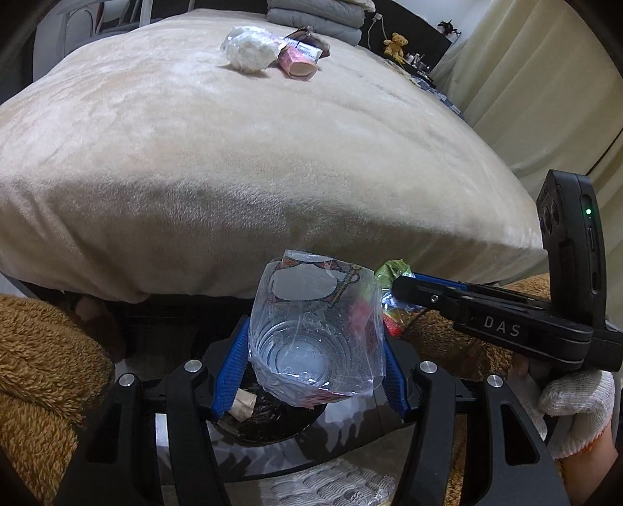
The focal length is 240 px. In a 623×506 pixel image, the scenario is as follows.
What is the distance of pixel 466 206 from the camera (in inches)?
9.34

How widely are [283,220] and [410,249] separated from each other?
0.441 ft

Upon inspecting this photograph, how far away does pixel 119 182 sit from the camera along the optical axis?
0.317 ft

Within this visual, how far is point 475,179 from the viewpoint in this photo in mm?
292

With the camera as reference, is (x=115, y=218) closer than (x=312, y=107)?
Yes

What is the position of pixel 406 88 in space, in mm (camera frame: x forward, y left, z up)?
(435, -224, 411)

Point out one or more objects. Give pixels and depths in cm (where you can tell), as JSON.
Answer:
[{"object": "pink carton", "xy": [297, 62], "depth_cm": 19.8}, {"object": "dark wrapper", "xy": [307, 37]}, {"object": "white knit glove", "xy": [572, 405]}, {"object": "beige bed", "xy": [272, 155], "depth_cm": 14.1}, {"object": "clear plastic cup", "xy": [317, 331]}]

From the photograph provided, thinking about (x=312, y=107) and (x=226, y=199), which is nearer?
(x=226, y=199)

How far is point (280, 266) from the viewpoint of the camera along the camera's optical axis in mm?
122

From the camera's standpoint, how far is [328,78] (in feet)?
0.852

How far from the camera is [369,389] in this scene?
81mm

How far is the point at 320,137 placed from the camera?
16.9cm

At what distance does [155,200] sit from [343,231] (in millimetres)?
131

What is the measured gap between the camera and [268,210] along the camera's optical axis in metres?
0.145

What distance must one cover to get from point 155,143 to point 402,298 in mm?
195

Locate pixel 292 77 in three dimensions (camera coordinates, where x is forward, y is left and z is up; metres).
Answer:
(0.215, 0.023, 0.208)

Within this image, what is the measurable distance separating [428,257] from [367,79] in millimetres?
335

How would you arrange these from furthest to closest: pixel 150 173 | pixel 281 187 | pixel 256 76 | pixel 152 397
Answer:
1. pixel 256 76
2. pixel 281 187
3. pixel 150 173
4. pixel 152 397
